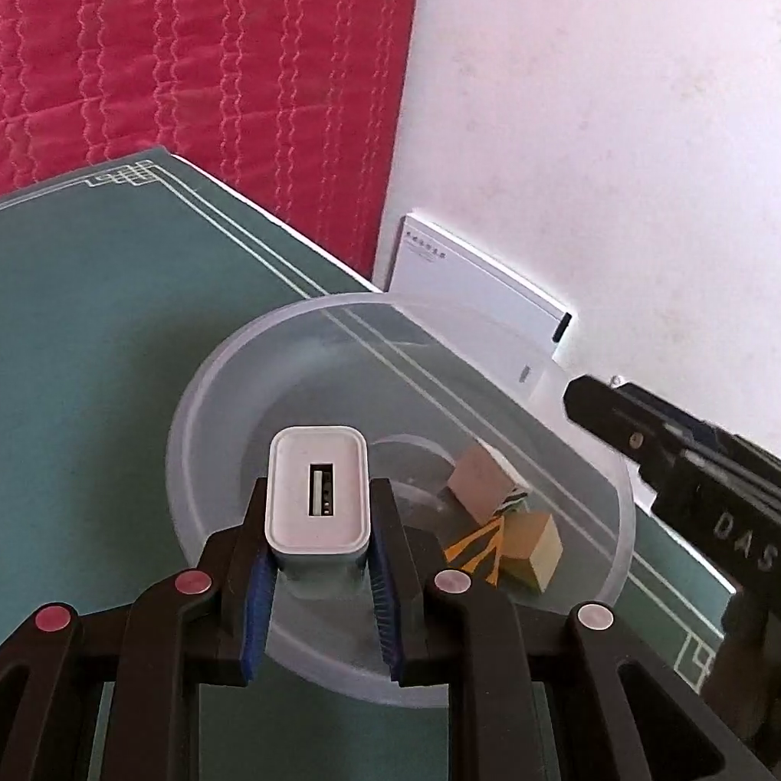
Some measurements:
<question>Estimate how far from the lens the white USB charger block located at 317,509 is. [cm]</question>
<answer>9.5 centimetres.</answer>
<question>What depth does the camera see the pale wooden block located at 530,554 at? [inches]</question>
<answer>7.4 inches.</answer>
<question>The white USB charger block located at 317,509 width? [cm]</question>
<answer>2.1 centimetres.</answer>
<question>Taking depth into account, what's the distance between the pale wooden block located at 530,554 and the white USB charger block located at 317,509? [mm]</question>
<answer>142 millimetres.</answer>
